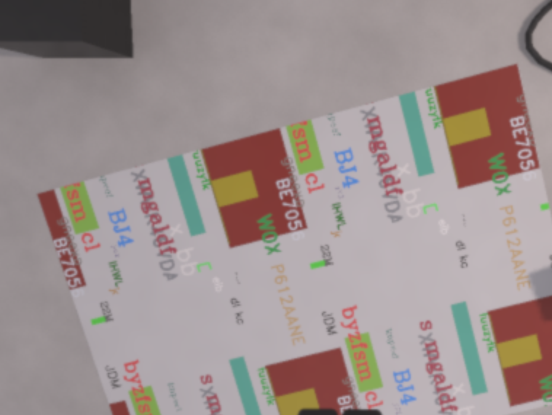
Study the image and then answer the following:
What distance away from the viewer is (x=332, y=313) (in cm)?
32.8

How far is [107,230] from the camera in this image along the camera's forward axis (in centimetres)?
34.0

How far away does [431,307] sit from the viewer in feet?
1.047

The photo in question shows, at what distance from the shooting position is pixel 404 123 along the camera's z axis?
1.002ft

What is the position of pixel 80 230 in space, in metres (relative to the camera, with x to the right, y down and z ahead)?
(-0.118, 0.014, 0.342)

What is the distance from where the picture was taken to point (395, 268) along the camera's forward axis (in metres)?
0.319

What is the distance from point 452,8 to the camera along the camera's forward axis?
29.2 cm

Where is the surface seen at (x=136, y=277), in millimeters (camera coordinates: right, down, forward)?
(-85, 43, 342)

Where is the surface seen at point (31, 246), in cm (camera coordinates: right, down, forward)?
(-14.9, 2.4, 34.8)

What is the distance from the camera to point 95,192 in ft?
1.105

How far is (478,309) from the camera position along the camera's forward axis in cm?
31.5

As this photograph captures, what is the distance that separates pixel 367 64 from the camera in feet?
0.996
